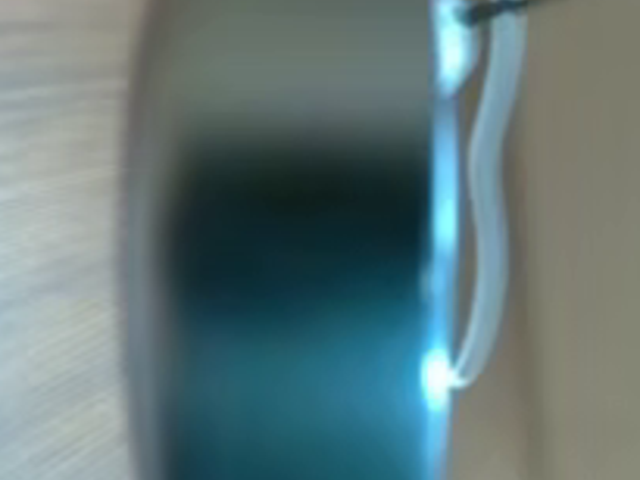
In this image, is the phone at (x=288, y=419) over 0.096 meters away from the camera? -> No.
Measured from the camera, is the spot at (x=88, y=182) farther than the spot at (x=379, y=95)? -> Yes.
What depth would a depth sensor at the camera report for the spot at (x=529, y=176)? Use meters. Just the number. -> 0.91
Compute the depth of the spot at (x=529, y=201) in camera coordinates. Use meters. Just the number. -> 0.89
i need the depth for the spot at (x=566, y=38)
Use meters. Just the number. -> 0.88
